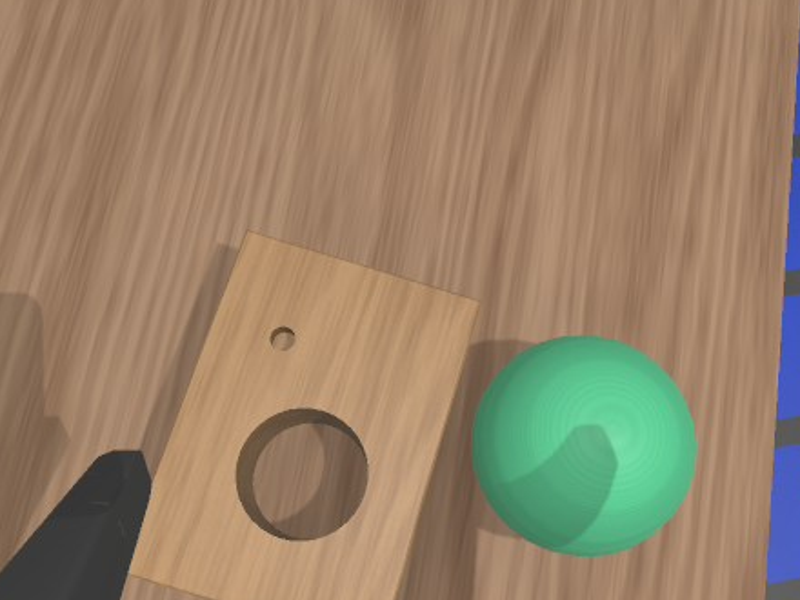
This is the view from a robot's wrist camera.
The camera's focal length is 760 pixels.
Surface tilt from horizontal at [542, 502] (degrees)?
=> 50
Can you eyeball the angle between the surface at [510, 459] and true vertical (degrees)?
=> 38
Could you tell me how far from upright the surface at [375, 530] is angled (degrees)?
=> 90
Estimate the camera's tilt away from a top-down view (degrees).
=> 17
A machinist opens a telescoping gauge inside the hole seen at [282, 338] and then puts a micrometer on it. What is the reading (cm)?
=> 0.5
